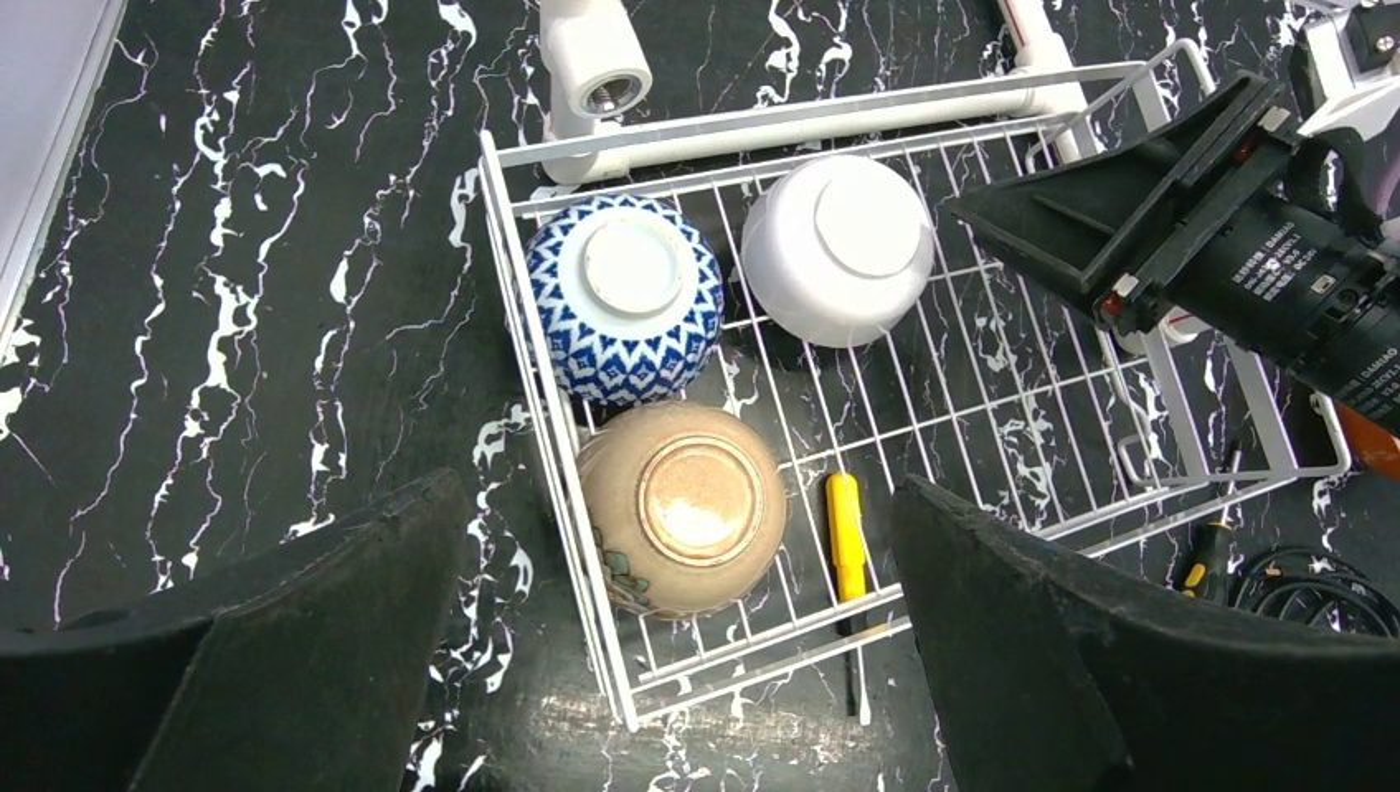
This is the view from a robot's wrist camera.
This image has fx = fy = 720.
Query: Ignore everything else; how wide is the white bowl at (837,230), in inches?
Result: 4.1 inches
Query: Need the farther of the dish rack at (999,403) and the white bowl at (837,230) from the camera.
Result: the dish rack
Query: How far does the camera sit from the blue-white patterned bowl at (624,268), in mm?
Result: 337 millimeters
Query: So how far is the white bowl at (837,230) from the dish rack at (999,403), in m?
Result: 0.199 meters
